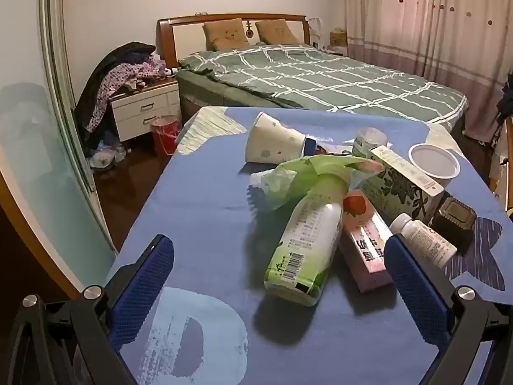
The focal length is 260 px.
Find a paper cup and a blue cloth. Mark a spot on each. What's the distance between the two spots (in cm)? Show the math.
Paper cup: at (271, 143), depth ≈ 41.1 cm
Blue cloth: at (227, 357), depth ≈ 18.0 cm
Difference in the image plane ≈ 20.9 cm
Depth difference = 41.1 − 18.0 = 23.1 cm
Distance = √(difference in the image plane² + depth difference²) = √(20.9² + 23.1²) = 31.2 cm
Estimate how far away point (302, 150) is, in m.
0.418
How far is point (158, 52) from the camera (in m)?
2.072
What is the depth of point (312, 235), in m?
0.230
